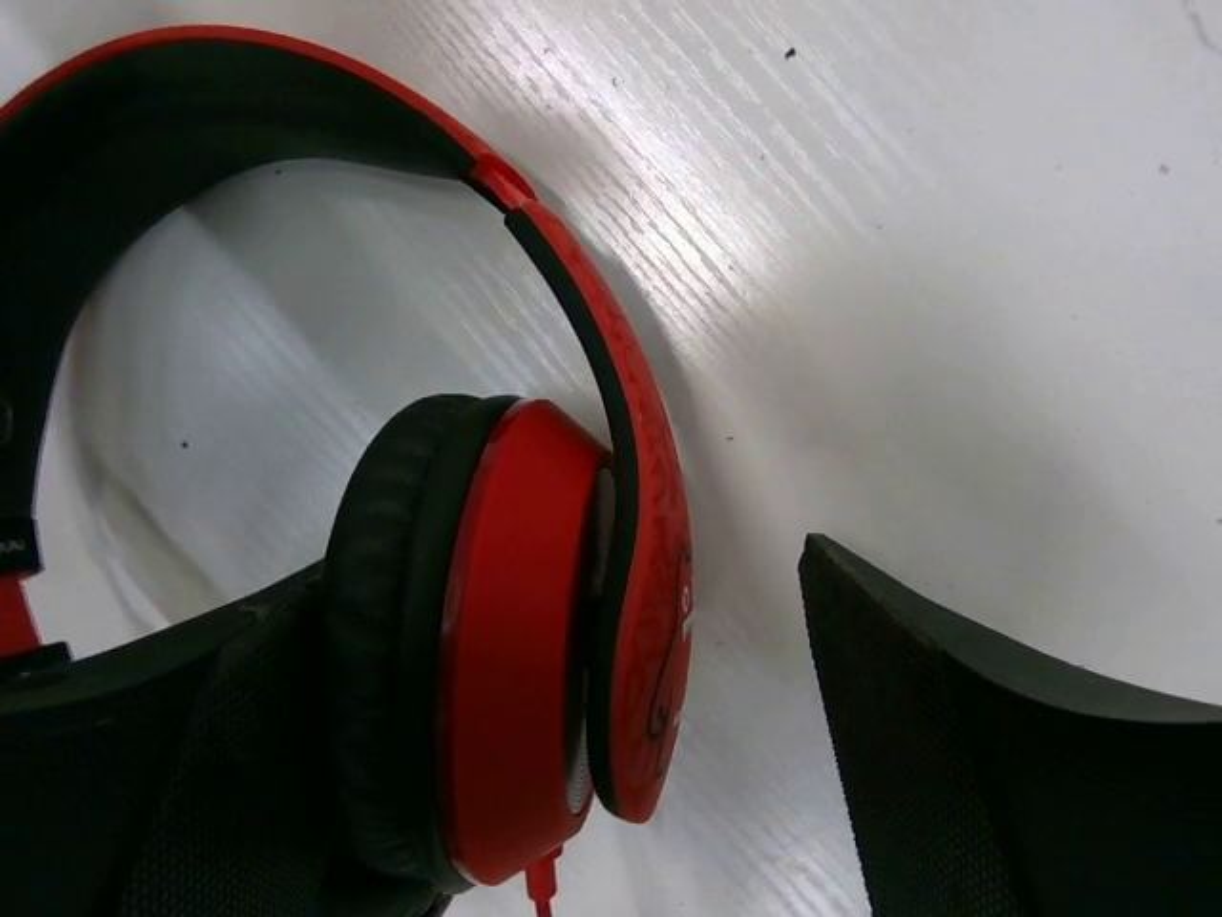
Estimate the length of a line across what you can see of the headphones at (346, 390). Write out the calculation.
Physical size ≈ 14.4 cm
Edges: (346, 58), (346, 860)
Apparent size = 860 − 58 = 802 px
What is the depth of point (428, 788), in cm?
10.8
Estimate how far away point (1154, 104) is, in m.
0.15
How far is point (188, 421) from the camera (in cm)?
20.1
